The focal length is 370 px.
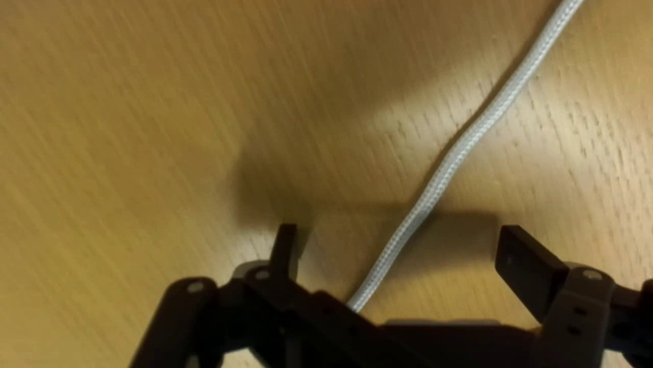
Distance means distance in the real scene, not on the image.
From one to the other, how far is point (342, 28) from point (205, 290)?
101 mm

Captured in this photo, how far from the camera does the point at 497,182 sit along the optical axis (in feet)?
0.509

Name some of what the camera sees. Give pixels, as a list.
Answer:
- thin rope (459, 148)

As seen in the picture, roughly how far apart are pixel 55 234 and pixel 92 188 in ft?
0.091

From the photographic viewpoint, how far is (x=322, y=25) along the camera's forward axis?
138 mm

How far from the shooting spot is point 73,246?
0.530ft

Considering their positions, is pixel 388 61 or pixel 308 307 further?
pixel 388 61

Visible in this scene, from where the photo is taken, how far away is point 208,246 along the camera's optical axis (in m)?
0.163

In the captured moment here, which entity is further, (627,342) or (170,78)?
(170,78)

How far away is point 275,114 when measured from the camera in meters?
0.147

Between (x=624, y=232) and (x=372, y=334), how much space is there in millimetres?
143

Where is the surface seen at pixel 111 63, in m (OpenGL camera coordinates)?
(-0.081, 0.046, -0.141)

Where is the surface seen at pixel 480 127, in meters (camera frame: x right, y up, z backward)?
(0.060, 0.023, -0.146)

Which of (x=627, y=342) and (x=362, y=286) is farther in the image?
(x=362, y=286)

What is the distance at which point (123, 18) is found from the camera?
13.6cm

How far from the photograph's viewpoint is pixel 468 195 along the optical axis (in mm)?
157

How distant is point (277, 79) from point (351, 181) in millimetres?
50

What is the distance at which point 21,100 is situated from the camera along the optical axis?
0.144 metres
